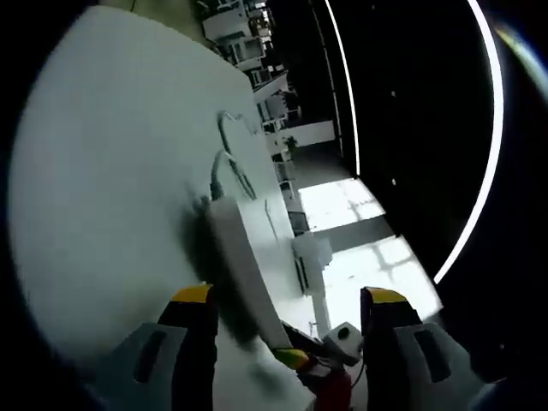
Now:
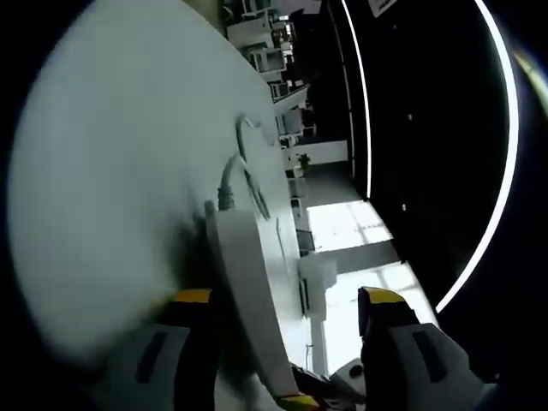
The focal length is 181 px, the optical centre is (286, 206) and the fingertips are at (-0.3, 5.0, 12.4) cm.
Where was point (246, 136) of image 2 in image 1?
[228, 129]
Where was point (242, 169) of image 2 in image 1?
[227, 159]
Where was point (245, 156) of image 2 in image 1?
[228, 147]
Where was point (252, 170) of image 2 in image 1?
[236, 158]
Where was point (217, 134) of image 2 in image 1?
[203, 132]
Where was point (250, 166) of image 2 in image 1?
[234, 155]
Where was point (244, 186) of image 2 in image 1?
[230, 174]
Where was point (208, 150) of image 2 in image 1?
[197, 146]
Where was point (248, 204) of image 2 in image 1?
[235, 189]
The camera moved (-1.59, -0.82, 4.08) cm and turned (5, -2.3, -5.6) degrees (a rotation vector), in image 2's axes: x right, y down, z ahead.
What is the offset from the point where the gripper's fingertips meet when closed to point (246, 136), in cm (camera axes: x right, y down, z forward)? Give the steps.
Same point in image 1: (228, 129)
Lens distortion: small
Corrected for the turn = (228, 129) rotated by (-5, 2.3, 5.6) degrees = (244, 143)
Shift in y = 143 - 136 = 7 px, too small to triangulate
Depth by eye ≈ 29.4 cm
Right of the camera ≈ -7.0 cm
Down from the camera ≈ -12.1 cm
From the fingertips = (right, down, depth) - fingertips = (-7.0, -12.1, 29.4) - (-0.3, 5.0, 12.4) = (-6.7, -17.1, 17.0) cm
Is that point where the fingertips would close? no
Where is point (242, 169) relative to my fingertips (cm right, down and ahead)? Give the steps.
Same point in image 1: (227, 159)
Lens distortion: small
Corrected for the turn = (227, 159) rotated by (-5, 2.3, 5.6) degrees = (240, 171)
Shift in x = 240 - 242 = -2 px, too small to triangulate
Depth by eye ≈ 25.8 cm
Right of the camera ≈ -6.4 cm
Down from the camera ≈ -5.5 cm
From the fingertips = (right, down, depth) - fingertips = (-6.4, -5.5, 25.8) - (-0.3, 5.0, 12.4) = (-6.1, -10.5, 13.4) cm
Is that point where the fingertips would close? no
